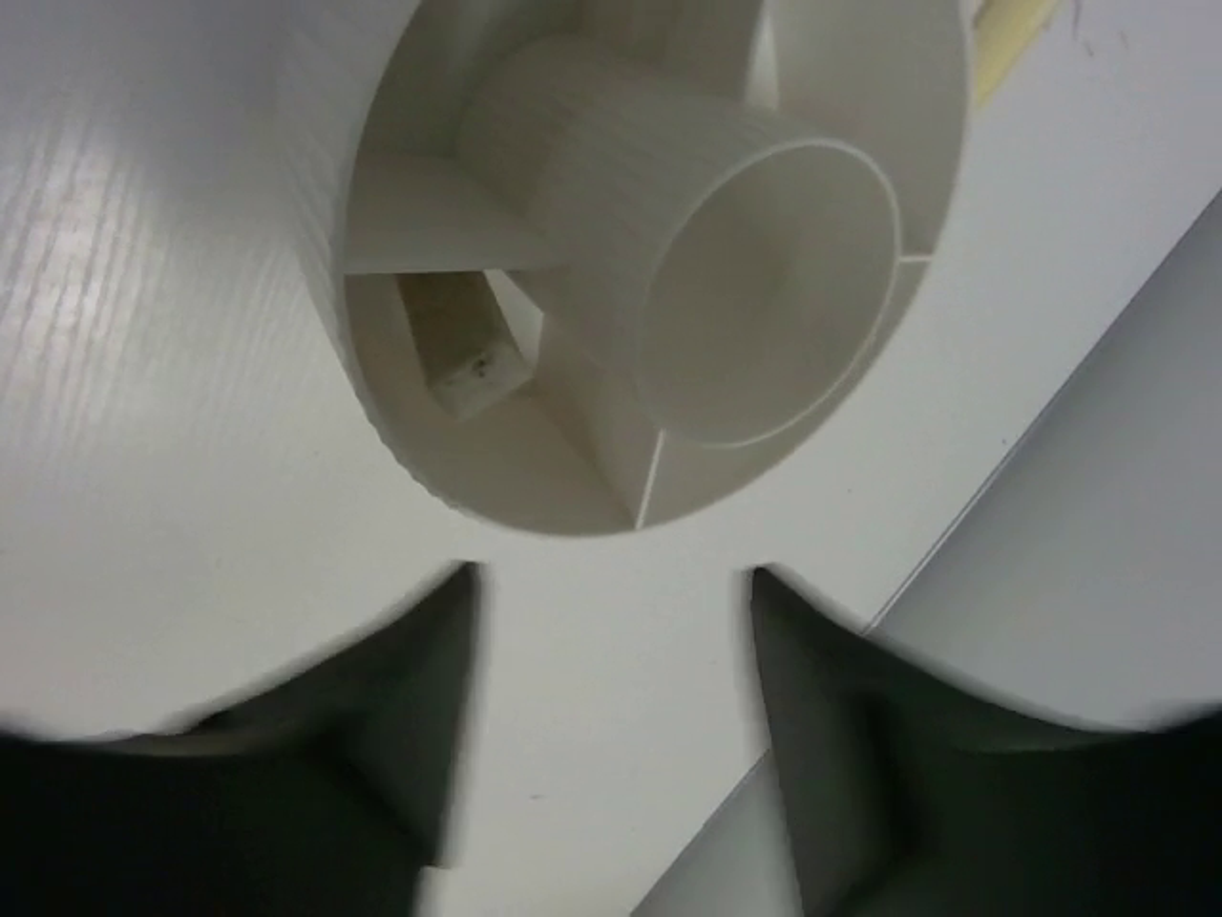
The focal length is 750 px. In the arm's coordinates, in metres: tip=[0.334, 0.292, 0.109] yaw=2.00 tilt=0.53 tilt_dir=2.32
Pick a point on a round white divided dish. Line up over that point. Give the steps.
Round white divided dish: at (770, 291)
Spot straight below the gripper: (481, 399)
Error right in the image ≈ 0.062 m
Error up in the image ≈ 0.031 m
Image right, in the arm's axes = (cos(yaw), sin(yaw)) = (cos(2.00), sin(2.00)) = (-0.416, 0.909)
Image up, in the arm's axes = (-sin(yaw), cos(yaw)) = (-0.909, -0.416)
Move = error right × image right + error up × image up = 0.062 × (-0.416, 0.909) + 0.031 × (-0.909, -0.416) = (-0.054, 0.043) m
Target = tip + move = (0.334, 0.292) + (-0.054, 0.043) = (0.280, 0.335) m
Length of the move = √((-0.054)² + 0.043²) = 0.069 m
Lined up before moving (within 0.02 m)? 0.069 ≥ 0.02, so no
